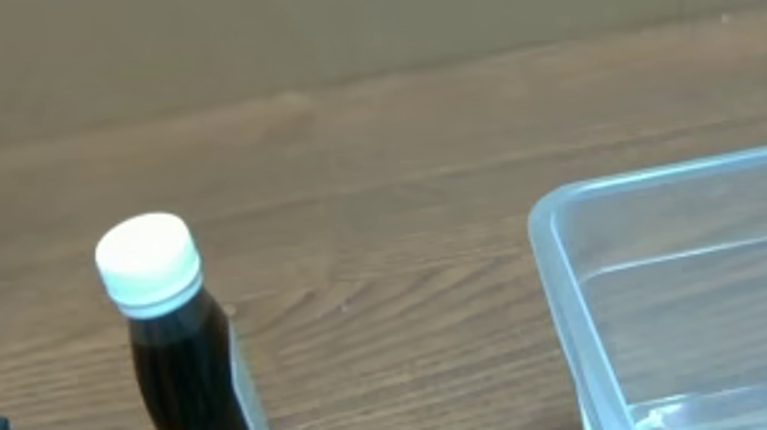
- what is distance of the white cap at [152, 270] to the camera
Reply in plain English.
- The estimated depth of the white cap at [152, 270] from the camera is 25.0 centimeters.
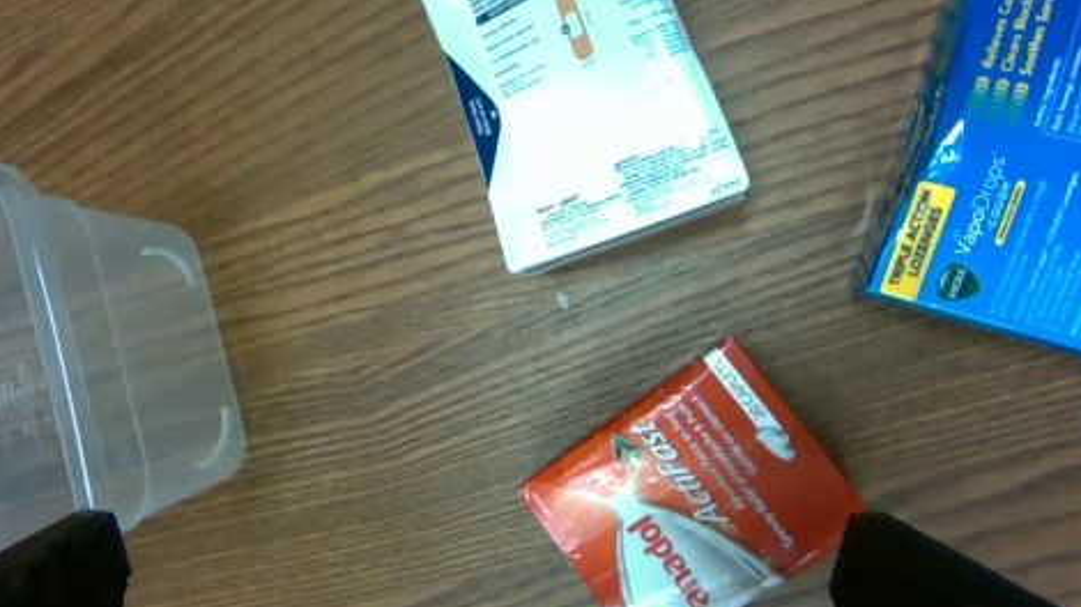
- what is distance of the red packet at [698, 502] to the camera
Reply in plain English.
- The estimated depth of the red packet at [698, 502] from the camera is 23.4 centimeters.
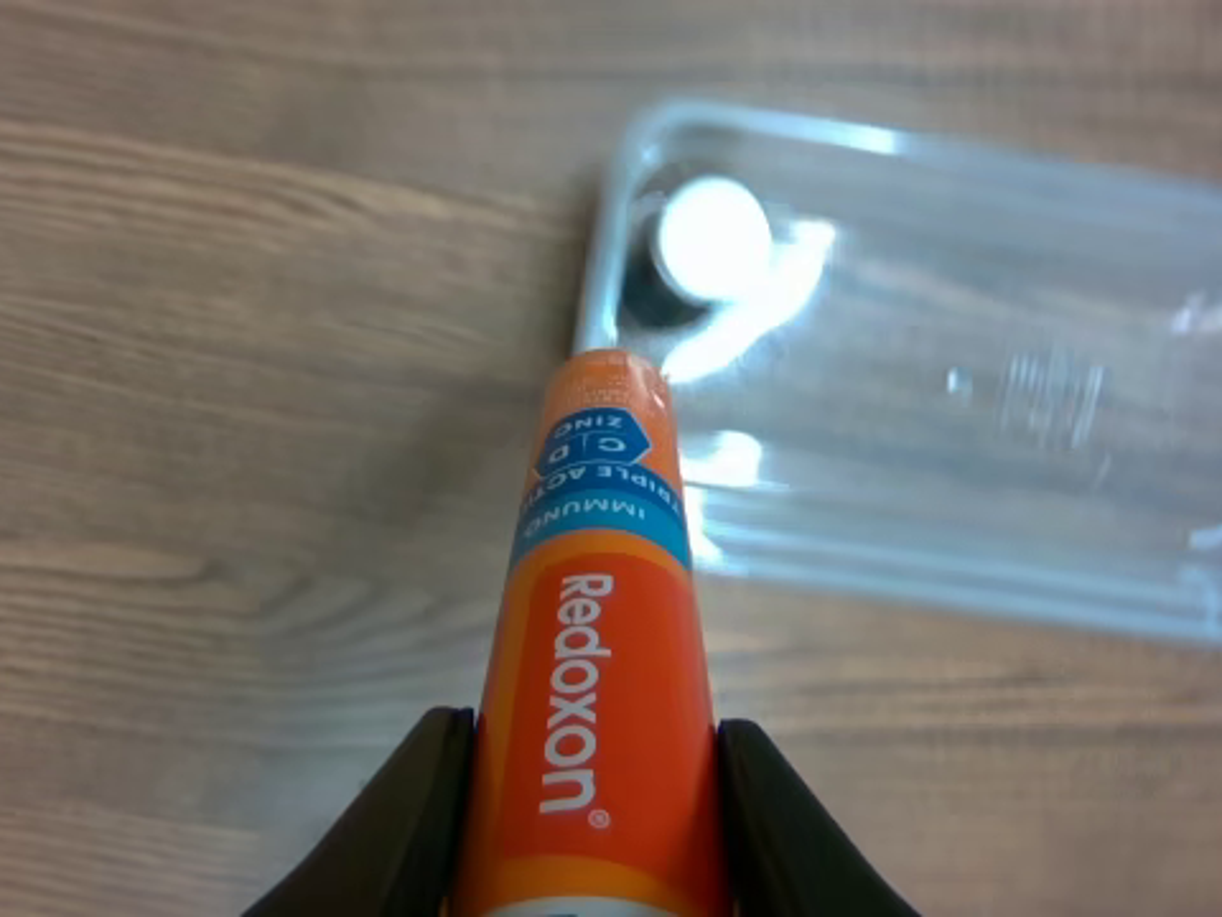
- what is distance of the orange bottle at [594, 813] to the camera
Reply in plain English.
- The estimated depth of the orange bottle at [594, 813] from the camera is 7.1 centimeters.
